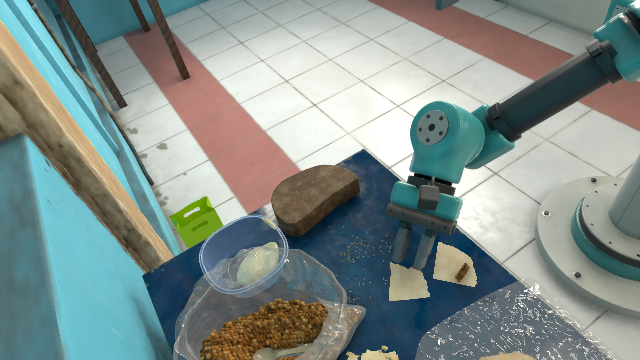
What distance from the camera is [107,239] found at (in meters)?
0.765

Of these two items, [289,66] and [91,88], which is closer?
[91,88]

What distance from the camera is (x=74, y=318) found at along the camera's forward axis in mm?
436

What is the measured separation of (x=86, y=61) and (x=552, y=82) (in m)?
2.788

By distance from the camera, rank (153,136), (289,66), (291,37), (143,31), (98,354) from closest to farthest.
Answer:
(98,354), (153,136), (289,66), (291,37), (143,31)

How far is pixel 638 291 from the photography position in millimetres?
1253

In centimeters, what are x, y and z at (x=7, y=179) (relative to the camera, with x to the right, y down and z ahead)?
(-41.5, -0.1, 56.2)

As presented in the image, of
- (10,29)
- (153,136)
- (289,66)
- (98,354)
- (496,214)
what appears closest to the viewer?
(98,354)

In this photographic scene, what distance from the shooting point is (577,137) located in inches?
69.44

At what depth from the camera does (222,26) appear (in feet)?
9.693

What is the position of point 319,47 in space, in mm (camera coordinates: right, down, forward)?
(-3, -804, 2567)

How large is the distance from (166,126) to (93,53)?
0.516 metres

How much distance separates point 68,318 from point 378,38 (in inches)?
94.88

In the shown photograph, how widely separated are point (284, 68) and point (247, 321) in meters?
2.038

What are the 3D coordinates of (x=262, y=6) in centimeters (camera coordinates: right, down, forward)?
(-41.9, -126.3, 307.9)

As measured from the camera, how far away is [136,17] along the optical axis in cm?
308.4

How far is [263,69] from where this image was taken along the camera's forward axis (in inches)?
98.05

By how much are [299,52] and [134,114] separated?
101.9 cm

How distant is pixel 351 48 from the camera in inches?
98.62

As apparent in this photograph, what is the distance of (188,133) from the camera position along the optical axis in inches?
85.69

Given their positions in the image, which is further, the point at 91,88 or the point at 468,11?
the point at 468,11

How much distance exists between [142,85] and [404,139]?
1650 mm

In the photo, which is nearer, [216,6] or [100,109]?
[100,109]
